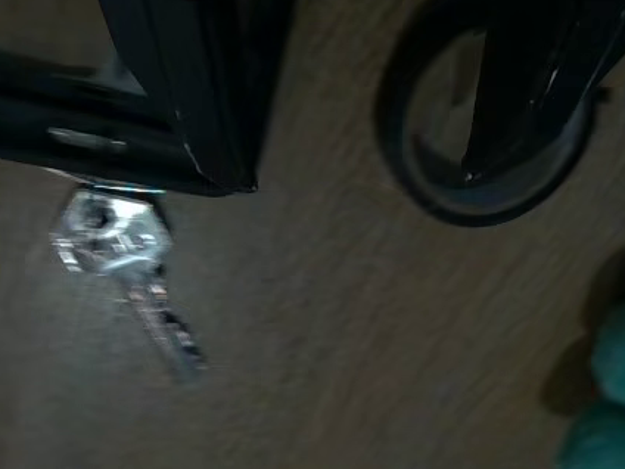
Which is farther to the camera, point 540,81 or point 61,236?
point 61,236

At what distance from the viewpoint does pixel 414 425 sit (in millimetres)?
185

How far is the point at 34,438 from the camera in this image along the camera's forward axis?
0.520 ft

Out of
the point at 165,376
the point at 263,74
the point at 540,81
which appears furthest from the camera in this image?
the point at 165,376

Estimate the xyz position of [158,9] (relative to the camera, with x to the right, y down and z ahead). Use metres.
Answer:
(-0.018, -0.027, 0.071)

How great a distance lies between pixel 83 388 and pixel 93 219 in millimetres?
50

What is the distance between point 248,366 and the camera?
0.535 ft

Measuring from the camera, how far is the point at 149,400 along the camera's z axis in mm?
161

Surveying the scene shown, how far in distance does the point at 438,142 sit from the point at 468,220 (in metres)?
0.024

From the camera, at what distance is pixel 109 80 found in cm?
12.0

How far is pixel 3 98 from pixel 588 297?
0.160 metres

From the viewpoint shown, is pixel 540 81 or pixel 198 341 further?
pixel 198 341

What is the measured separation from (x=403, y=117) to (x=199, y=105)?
0.065 metres

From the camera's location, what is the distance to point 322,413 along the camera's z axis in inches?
6.94

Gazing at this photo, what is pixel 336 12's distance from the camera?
0.124 metres

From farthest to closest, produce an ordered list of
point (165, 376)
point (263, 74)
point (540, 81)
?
point (165, 376), point (263, 74), point (540, 81)

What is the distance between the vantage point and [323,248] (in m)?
0.150

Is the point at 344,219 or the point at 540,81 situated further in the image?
the point at 344,219

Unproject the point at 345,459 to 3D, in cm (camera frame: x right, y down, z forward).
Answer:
(1.1, 7.3, 18.7)

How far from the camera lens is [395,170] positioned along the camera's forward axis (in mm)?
143

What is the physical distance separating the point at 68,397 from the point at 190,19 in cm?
11.8

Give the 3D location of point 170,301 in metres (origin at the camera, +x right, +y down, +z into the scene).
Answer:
(-0.036, 0.017, 0.147)
